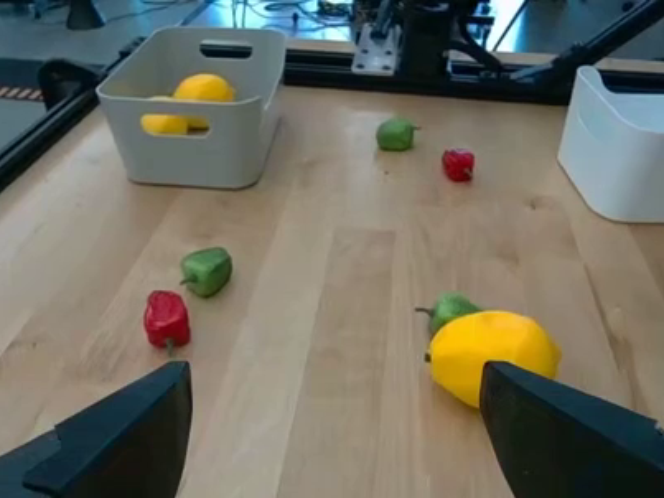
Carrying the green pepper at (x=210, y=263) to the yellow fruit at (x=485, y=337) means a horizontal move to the right in the frame.
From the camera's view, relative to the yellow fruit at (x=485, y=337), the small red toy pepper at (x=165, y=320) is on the left.
